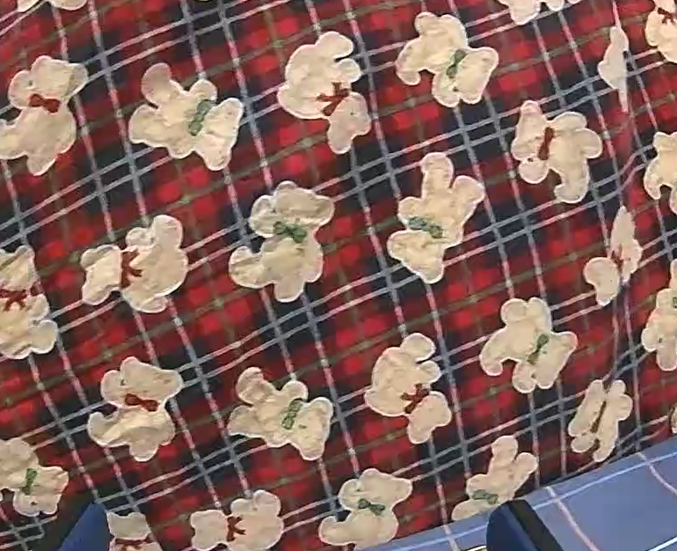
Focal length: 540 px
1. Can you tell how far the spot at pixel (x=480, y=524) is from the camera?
About 366 mm.
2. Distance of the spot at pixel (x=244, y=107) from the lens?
About 329 mm.
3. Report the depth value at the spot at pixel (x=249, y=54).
About 327 mm.
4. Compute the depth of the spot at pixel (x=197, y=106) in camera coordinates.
About 324 mm.
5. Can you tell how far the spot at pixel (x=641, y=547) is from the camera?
About 284 mm.
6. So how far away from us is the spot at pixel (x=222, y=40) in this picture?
About 323 mm.
